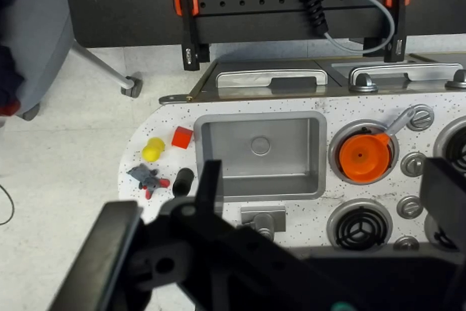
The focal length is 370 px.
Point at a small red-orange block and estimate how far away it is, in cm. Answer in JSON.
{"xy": [183, 137], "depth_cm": 66.1}
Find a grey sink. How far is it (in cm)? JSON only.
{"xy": [262, 149], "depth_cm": 79.1}
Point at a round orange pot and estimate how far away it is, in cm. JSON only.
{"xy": [365, 163], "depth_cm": 68.8}
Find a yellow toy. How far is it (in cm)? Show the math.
Pixel: (153, 149)
Opposite edges: (145, 161), (160, 139)
Apparent size = sqrt((160 - 145)^2 + (161 - 139)^2) = 27 px
True size: about 5.0 cm
Distance = focal length * true size / apparent size = 370 * 5.0 / 27 = 68.5 cm
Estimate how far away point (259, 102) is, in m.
0.692
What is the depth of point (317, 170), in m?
0.738
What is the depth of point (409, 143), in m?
0.705
